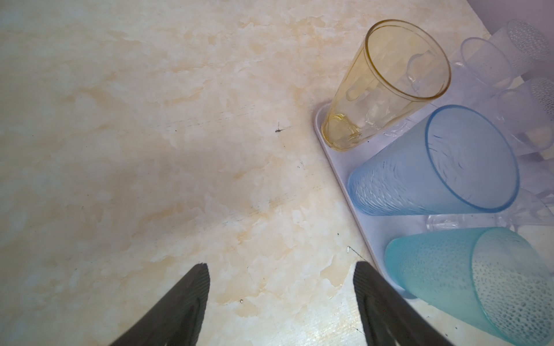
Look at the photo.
Left or right of the gripper: the tray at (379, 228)?
right
Along the approach axis, how far is the tray ahead of the jaws? In mm, please.
138
